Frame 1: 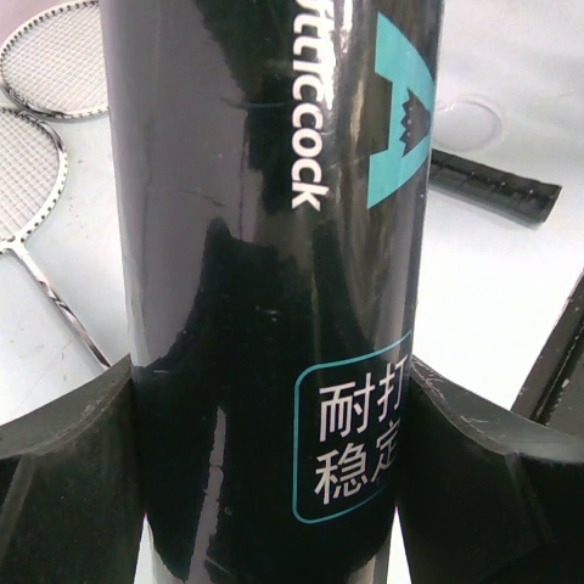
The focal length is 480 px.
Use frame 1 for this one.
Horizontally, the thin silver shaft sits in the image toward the left.
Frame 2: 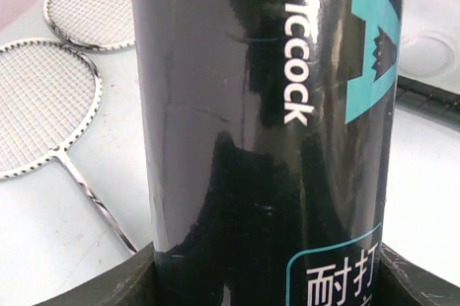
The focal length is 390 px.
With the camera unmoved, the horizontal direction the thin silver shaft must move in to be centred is right.
